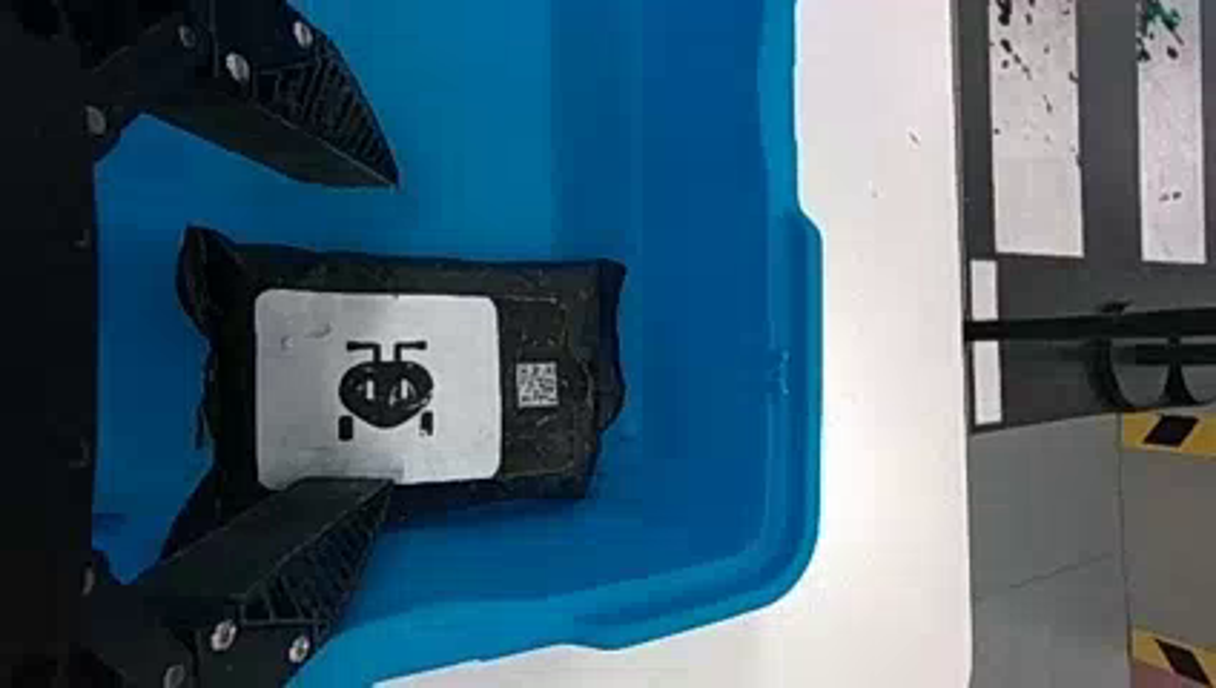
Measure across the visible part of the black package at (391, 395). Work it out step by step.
Real span ≈ 12.6 cm
Opposite edges: (206, 390), (619, 402)
Span in the image = √((619 − 206)² + (402 − 390)²) = 413 px
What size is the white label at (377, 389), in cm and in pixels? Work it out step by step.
Real span ≈ 6.5 cm
Opposite edges: (256, 389), (500, 389)
Span in the image = 500 − 256 = 244 px
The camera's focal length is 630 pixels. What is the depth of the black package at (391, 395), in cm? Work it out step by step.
Distance from the camera = focal length × real span / span in the image = 630 × 12.6 / 413 = 19.2 cm
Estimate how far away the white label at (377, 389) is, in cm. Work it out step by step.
Distance from the camera = focal length × real span / span in the image = 630 × 6.5 / 244 = 16.8 cm
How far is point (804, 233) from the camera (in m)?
0.199
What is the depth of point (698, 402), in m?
0.224
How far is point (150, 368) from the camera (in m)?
0.180
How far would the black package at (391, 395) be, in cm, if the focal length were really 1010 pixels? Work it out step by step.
Distance from the camera = focal length × real span / span in the image = 1010 × 12.6 / 413 = 30.8 cm
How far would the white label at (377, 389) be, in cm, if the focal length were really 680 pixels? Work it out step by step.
Distance from the camera = focal length × real span / span in the image = 680 × 6.5 / 244 = 18.1 cm
